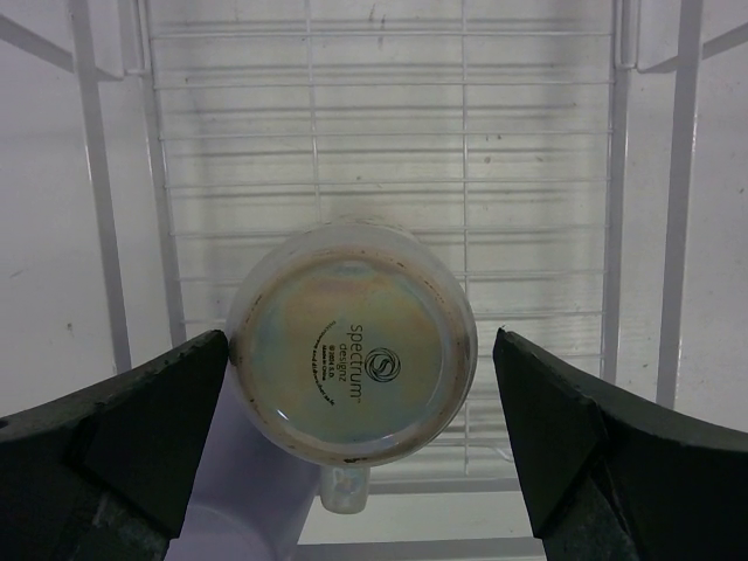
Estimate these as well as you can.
Operator: If each object's y is its pixel distance from the top edge of the image, which is nearer zero, the lavender cup or the white mug?
Robot: the white mug
Operator: If this photo were placed immediately to the right of another photo, would the lavender cup be closer to the join than to this photo's outer edge?
Robot: yes
Operator: If the arm slides the white mug to the right in the image, does that move it away from or toward the lavender cup?
Robot: away from
Operator: If a scanner read this picture from top to bottom, which of the lavender cup or the white mug would get scanned first?
Robot: the white mug
